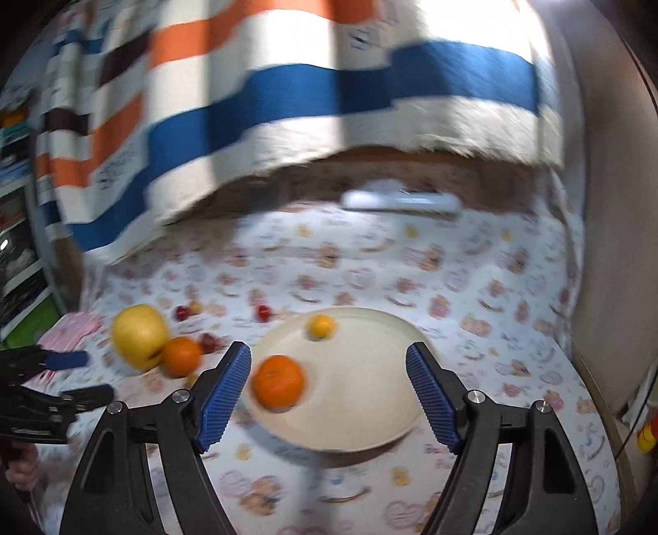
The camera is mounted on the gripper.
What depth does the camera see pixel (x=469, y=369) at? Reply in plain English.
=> Along the camera's viewing axis, pixel (x=469, y=369) is 24.0 centimeters out.
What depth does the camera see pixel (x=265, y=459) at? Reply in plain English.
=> Along the camera's viewing axis, pixel (x=265, y=459) is 16.8 centimeters out.
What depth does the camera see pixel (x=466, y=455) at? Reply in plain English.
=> Along the camera's viewing axis, pixel (x=466, y=455) is 4.5 centimeters out.
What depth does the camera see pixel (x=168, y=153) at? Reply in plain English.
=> Along the camera's viewing axis, pixel (x=168, y=153) is 21.5 centimeters out.
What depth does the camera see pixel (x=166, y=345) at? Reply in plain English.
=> Along the camera's viewing axis, pixel (x=166, y=345) is 25.2 centimeters out.
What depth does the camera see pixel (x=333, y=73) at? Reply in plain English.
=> Along the camera's viewing axis, pixel (x=333, y=73) is 23.3 centimeters out.
